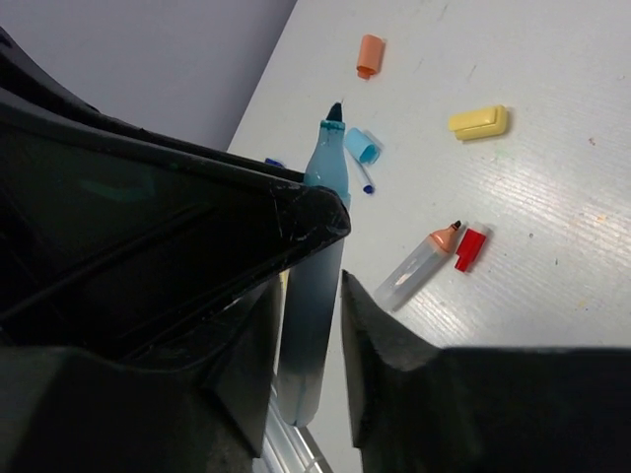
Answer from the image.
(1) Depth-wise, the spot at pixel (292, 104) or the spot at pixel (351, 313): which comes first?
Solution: the spot at pixel (351, 313)
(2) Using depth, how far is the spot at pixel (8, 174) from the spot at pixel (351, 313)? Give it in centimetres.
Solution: 8.5 cm
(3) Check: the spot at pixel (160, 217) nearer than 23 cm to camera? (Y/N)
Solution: Y
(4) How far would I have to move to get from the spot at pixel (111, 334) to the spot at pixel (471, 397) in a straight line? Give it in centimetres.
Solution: 9.1 cm
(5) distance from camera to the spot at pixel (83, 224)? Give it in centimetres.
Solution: 9.0 cm
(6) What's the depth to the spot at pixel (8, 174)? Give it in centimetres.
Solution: 8.4 cm
